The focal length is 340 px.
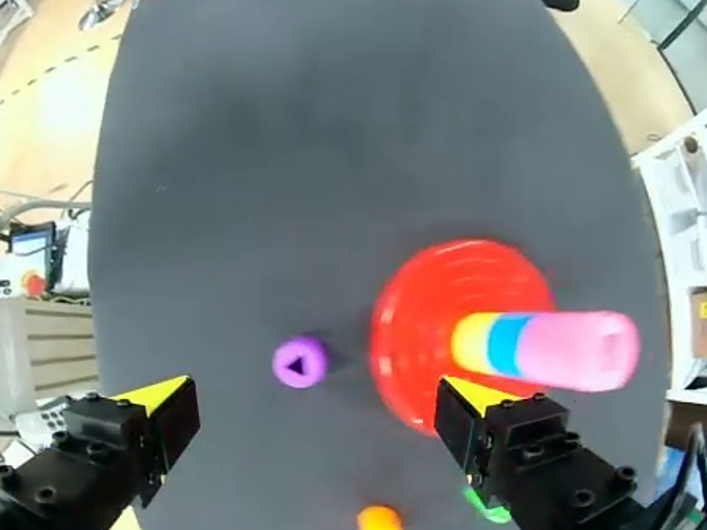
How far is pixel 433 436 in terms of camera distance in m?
0.250

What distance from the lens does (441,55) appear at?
317 millimetres

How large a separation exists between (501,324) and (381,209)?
5.56 inches

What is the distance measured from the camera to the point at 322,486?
238mm

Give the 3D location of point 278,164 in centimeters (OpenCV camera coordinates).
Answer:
(-6.6, -9.0, 28.4)

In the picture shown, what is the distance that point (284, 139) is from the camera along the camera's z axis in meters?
0.289

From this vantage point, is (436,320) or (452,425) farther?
(436,320)

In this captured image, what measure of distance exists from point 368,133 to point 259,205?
12.0 centimetres

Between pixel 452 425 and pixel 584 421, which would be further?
pixel 584 421

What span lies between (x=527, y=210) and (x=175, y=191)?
33.5 cm

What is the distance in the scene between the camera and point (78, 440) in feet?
0.180

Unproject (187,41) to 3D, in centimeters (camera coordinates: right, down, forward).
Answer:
(-20.0, -27.9, 30.7)

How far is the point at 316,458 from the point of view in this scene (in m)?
0.243

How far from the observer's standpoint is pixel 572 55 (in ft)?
1.100

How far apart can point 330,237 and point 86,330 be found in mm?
500

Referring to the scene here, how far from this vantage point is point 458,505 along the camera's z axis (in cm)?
23.9

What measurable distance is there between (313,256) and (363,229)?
1.87 inches

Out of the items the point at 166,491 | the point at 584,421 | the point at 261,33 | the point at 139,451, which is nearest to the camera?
the point at 139,451

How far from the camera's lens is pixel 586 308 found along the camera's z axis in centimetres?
27.7

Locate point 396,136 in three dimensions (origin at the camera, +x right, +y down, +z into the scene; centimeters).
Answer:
(4.2, -12.0, 29.5)

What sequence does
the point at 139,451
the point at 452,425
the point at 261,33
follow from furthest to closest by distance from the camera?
the point at 261,33
the point at 452,425
the point at 139,451

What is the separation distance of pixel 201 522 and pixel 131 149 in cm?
38.9

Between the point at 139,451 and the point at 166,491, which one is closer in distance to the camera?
the point at 139,451
